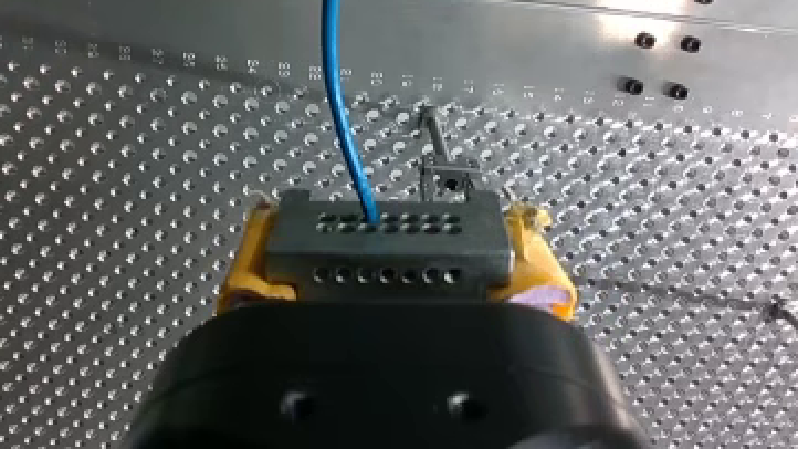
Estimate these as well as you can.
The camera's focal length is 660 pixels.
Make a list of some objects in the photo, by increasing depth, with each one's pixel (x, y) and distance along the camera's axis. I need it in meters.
black screw: [679, 91], 0.436 m
metal bolt: [429, 116], 0.436 m

